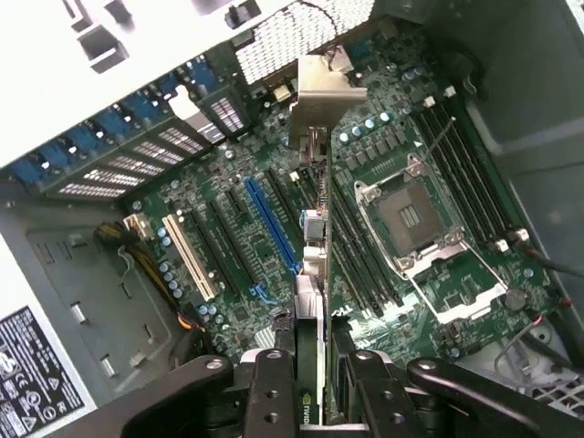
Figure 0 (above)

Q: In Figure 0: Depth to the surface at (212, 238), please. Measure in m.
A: ~0.338 m
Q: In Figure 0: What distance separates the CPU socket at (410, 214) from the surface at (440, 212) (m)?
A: ~0.027 m
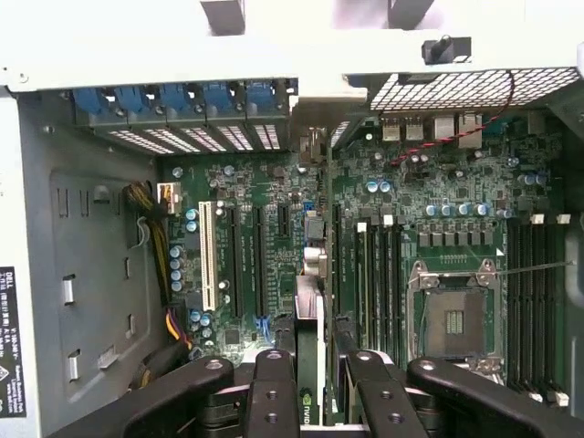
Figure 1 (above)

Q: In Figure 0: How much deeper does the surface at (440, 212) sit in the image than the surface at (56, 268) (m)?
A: ~0.106 m
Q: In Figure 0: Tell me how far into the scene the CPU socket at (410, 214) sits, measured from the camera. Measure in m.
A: ~0.333 m
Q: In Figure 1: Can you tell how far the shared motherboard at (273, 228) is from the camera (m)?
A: ~0.291 m
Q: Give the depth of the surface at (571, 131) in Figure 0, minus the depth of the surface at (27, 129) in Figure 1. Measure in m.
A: 0.083 m
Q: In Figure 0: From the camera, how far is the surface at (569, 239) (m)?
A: ~0.286 m
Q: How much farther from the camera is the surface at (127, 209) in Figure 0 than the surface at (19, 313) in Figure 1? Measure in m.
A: 0.191 m
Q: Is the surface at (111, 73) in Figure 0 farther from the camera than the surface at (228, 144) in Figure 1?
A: nope
